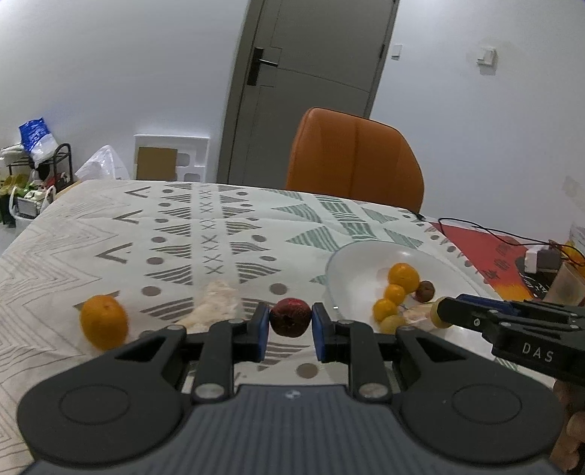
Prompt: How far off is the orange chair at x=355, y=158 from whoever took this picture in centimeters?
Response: 80.5 centimetres

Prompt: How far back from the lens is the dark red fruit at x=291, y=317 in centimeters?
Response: 13.9 centimetres

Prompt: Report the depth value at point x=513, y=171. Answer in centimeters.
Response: 74.7 centimetres

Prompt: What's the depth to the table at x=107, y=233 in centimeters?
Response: 28.9 centimetres

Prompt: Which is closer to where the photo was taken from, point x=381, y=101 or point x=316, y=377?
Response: point x=316, y=377

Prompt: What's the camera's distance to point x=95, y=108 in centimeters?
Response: 122.0 centimetres

